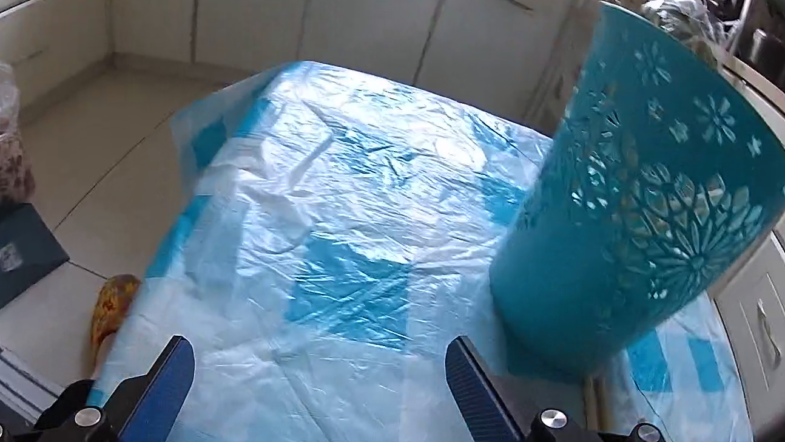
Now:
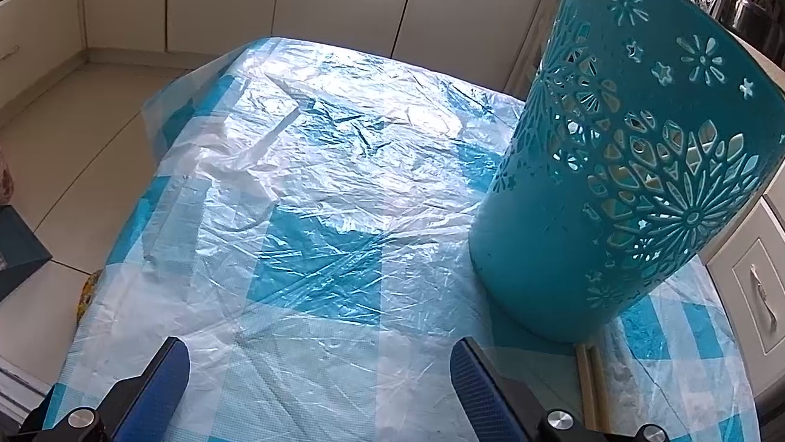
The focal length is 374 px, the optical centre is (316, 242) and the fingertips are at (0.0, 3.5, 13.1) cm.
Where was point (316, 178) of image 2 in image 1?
[349, 206]
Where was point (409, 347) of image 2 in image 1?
[432, 371]
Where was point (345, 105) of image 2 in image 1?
[376, 134]
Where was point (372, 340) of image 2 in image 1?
[398, 364]
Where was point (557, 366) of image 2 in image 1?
[565, 394]
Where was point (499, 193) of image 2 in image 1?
[522, 231]
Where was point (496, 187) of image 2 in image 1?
[519, 224]
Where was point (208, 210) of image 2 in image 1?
[247, 232]
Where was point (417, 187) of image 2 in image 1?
[443, 219]
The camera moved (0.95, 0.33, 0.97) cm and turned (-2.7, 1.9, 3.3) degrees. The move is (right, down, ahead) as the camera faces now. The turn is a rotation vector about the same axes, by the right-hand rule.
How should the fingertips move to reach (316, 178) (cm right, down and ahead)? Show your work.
In image 1: (349, 206)
Lens distortion: small
With the camera's turn undone = (349, 206) rotated by (2.7, -1.9, -3.3) degrees = (334, 187)
Parallax in x = 334 - 316 = 18 px
Pixels from centre = 334 - 316 = 18 px
Depth = (focal length * move right - pixels from centre * move ahead) / parallax = (374 * 0.95 - 18 * 0.97) / 18 = (355.3 - 17.46) / 18 = 337.84 / 18 = 18.8 cm
Right of the camera = (x - centre x) * depth / focal length = (316 - 316) * 18.8 / 374 = 0.0 cm
Down from the camera = (y - centre y) * depth / focal length = (178 - 242) * 18.8 / 374 = -3.2 cm
From the fingertips = (right, down, depth) - fingertips = (0.0, -3.2, 18.8) - (0.0, 3.5, 13.1) = (0.0, -6.7, 5.7) cm
Would the fingertips close on that exact spot? no
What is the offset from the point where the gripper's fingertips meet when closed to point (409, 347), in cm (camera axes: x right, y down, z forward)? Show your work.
In image 1: (432, 371)
Lens distortion: too large to triangulate
Depth ≈ 13.6 cm
Right of the camera ≈ 3.6 cm
Down from the camera ≈ 4.0 cm
From the fingertips = (right, down, depth) - fingertips = (3.6, 4.0, 13.6) - (0.0, 3.5, 13.1) = (3.6, 0.5, 0.5) cm
Would the fingertips close on that exact spot? maybe
